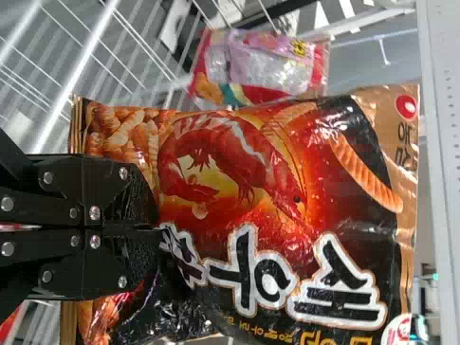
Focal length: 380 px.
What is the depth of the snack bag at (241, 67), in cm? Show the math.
Physical size: about 20.8 cm
Endpoints: (196, 65), (326, 73)
Apparent size = sqrt((326 - 196)^2 + (73 - 65)^2) = 130 px
Distance from the camera = focal length * physical size / apparent size = 380 * 20.8 / 130 = 60.8 cm
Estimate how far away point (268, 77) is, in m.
0.576
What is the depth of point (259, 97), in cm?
58.9
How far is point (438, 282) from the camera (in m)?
0.377
